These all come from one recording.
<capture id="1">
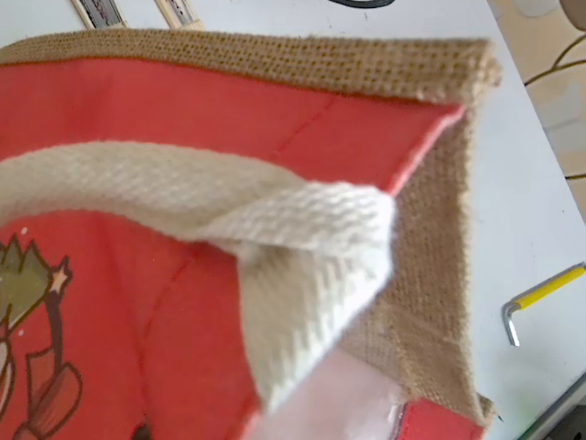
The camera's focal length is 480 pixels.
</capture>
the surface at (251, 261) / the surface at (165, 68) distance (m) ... 0.072
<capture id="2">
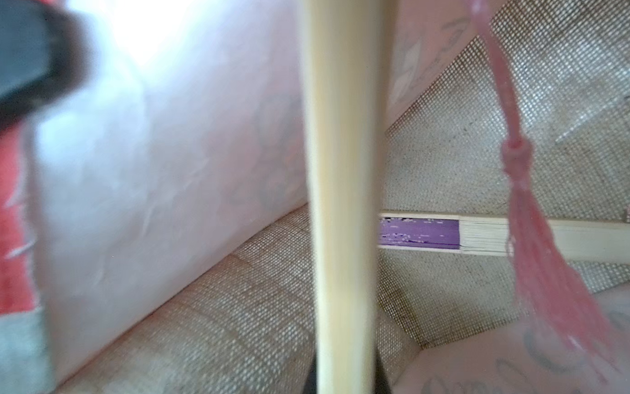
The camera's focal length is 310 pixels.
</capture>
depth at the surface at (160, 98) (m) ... 0.064
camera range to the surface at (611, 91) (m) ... 0.125
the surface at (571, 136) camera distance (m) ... 0.143
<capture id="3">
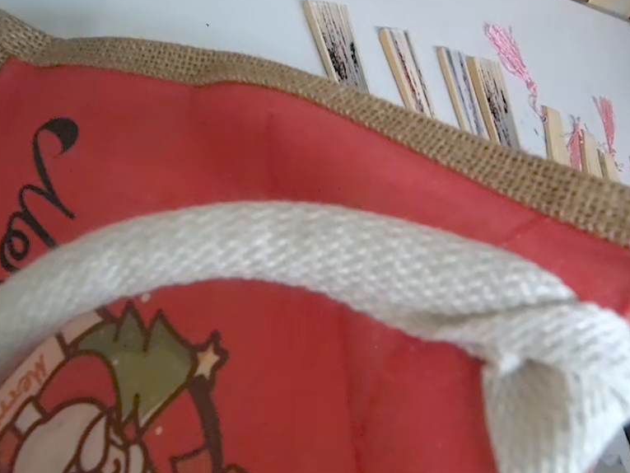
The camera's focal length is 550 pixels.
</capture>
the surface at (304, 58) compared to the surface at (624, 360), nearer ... surface at (624, 360)
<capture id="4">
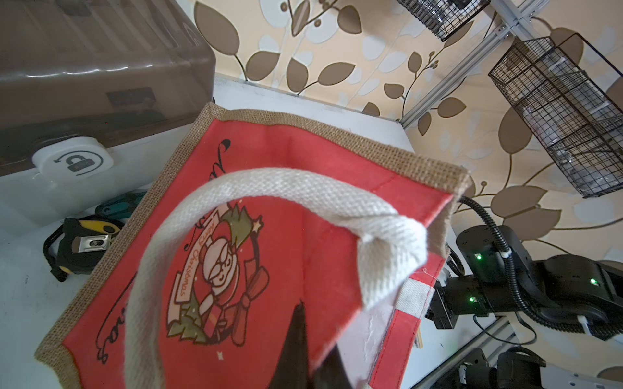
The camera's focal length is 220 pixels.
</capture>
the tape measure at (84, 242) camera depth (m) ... 0.262
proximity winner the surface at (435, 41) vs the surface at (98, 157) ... surface at (98, 157)
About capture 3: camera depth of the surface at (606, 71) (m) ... 0.713
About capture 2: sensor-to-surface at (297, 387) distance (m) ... 0.158
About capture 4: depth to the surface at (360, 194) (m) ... 0.086
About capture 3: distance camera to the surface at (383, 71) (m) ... 0.514
